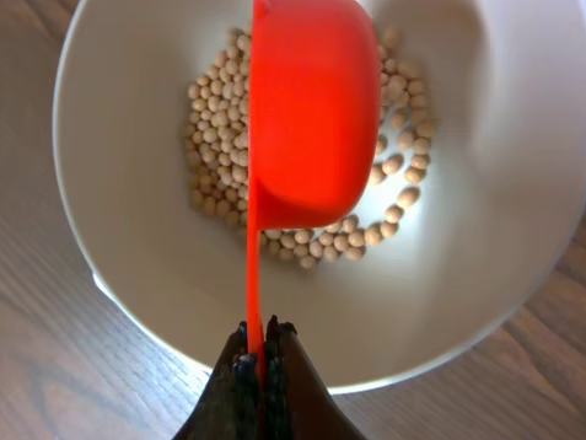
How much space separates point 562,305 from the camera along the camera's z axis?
0.21 m

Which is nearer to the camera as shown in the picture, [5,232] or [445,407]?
[445,407]

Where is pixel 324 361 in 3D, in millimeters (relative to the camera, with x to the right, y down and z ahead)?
(10, 48, 136)

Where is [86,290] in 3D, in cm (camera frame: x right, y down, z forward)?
(-14.3, 4.9, 26.2)

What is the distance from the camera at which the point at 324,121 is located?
0.09 metres

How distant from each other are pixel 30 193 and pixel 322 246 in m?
0.22

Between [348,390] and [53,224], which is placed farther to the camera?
[53,224]

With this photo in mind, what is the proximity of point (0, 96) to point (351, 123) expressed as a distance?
28.3 centimetres

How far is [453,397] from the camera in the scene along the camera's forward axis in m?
0.22

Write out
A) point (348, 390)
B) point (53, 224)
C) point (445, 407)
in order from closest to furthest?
point (348, 390), point (445, 407), point (53, 224)

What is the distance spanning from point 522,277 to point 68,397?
0.986 ft

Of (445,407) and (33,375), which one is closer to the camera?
(445,407)

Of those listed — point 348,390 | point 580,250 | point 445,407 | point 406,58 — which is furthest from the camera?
point 445,407

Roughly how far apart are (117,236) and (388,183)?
0.376ft

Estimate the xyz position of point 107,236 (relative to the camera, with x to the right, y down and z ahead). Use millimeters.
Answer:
(-71, 6, 146)

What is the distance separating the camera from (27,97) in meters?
0.25

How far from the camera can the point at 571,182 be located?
109mm

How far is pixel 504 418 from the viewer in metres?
0.22

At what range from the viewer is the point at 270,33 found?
88 mm

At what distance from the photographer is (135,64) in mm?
154

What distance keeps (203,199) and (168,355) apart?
0.12 meters

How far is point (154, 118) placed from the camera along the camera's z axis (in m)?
0.17

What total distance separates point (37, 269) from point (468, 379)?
0.932 ft
